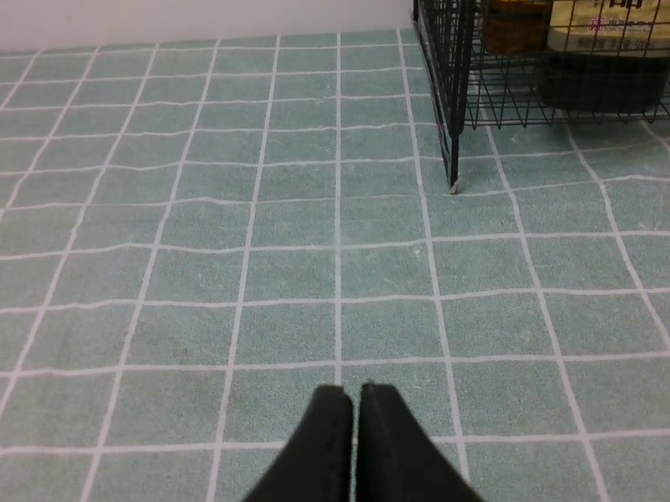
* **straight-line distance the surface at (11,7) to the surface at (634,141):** 47.3 cm
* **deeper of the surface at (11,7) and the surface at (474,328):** the surface at (11,7)
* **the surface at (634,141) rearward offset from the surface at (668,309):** 10.6 cm
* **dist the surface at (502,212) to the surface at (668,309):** 9.9 cm
